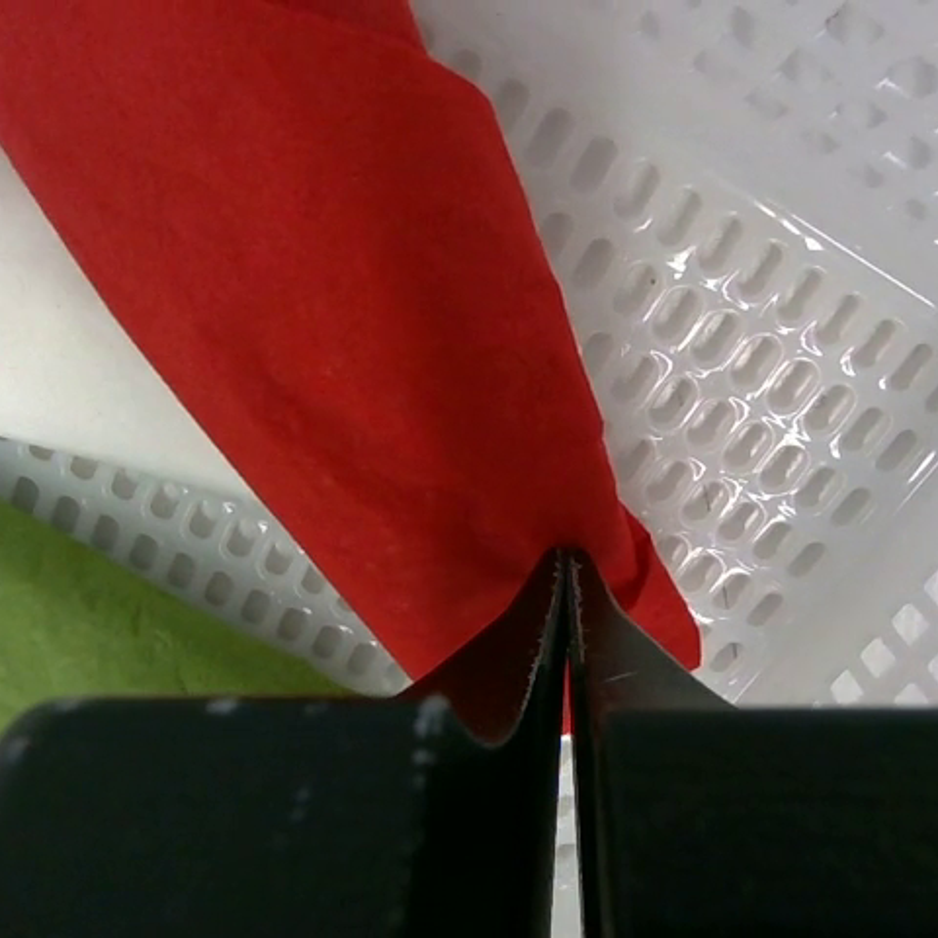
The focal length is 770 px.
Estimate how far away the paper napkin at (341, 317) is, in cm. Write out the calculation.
Physical span ≈ 6.9 cm
Edges: (194, 418), (522, 195)
Span in the image = √((522 − 194)² + (418 − 195)²) = 397 px
Depth = focal length × physical span / span in the image = 770 × 6.9 / 397 = 13.4 cm
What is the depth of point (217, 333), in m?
0.126
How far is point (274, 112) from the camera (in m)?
0.115
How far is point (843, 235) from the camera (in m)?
0.148
